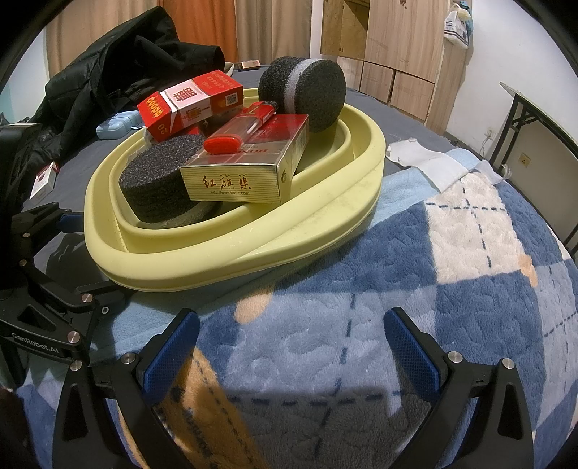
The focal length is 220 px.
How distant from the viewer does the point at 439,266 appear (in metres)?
0.144

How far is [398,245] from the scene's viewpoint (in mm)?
155

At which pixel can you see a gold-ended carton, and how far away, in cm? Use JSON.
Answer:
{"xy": [246, 170], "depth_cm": 11.0}

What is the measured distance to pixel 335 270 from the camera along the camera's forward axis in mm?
141

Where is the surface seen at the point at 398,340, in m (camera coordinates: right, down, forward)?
(0.054, 0.046, 0.097)

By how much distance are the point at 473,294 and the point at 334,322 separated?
11.3 centimetres

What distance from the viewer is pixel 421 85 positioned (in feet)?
3.580

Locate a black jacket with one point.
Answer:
[119, 72]

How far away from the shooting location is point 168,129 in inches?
5.94

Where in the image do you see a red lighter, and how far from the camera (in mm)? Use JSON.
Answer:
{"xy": [238, 126], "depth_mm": 127}

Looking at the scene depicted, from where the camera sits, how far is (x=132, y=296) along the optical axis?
120 mm

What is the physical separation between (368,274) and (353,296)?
0.020 m

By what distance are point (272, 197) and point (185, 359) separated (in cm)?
9.5

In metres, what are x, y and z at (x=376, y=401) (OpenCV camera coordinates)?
(0.044, 0.079, 0.090)

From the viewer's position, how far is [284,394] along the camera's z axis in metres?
0.095

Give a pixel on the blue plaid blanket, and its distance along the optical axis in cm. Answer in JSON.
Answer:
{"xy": [415, 260], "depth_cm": 14.7}

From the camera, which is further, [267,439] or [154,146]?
[154,146]

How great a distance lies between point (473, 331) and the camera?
0.356 ft

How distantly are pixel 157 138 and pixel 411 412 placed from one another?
0.259 meters

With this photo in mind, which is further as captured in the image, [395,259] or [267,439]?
[395,259]
